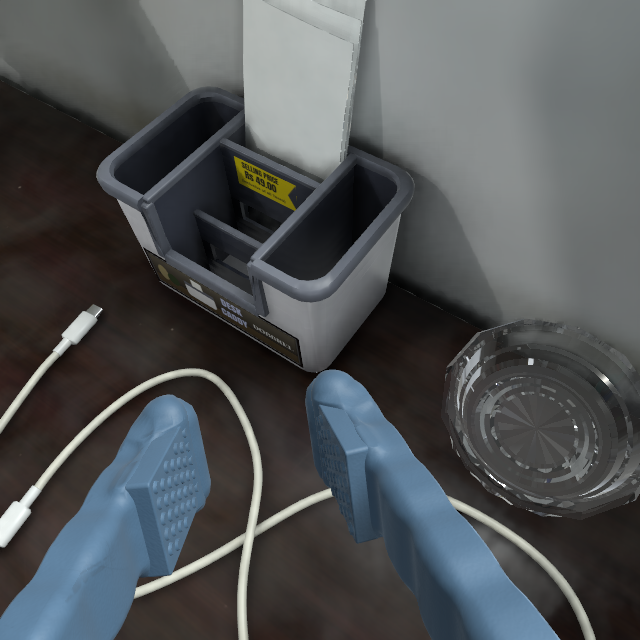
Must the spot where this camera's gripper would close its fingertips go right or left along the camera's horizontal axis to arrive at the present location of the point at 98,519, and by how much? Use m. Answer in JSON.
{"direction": "left", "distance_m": 0.028}

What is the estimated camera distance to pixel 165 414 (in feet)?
0.52

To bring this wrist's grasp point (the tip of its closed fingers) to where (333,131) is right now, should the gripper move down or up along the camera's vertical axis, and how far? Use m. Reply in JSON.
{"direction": "up", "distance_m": 0.123}

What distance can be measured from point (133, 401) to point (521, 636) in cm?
27.2

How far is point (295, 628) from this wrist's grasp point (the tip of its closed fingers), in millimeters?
134

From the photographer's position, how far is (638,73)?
204 mm

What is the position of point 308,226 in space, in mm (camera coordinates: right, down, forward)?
(-6, -45, 290)

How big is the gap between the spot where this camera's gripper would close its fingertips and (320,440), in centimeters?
2.1

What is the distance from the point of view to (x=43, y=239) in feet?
1.28

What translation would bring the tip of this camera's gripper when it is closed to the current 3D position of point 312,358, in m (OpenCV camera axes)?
(0.014, -0.013, 0.139)

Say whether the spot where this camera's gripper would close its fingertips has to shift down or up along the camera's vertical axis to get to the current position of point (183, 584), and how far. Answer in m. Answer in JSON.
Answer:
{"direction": "down", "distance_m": 0.087}

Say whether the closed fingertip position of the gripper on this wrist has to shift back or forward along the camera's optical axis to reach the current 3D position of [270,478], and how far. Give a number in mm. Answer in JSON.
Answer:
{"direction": "forward", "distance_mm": 125}

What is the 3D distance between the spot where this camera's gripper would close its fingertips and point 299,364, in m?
0.15

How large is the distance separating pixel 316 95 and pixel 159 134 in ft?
0.31

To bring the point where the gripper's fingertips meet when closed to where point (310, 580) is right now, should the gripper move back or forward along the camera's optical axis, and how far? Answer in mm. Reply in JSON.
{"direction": "forward", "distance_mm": 99}

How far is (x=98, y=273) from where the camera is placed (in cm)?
37.3

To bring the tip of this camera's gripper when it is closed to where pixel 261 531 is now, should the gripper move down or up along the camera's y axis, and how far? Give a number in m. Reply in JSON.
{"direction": "down", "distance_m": 0.066}

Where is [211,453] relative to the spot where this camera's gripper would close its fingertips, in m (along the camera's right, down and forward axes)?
(-0.037, 0.035, 0.133)

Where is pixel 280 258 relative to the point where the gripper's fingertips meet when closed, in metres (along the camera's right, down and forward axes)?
(-0.001, -0.062, 0.109)
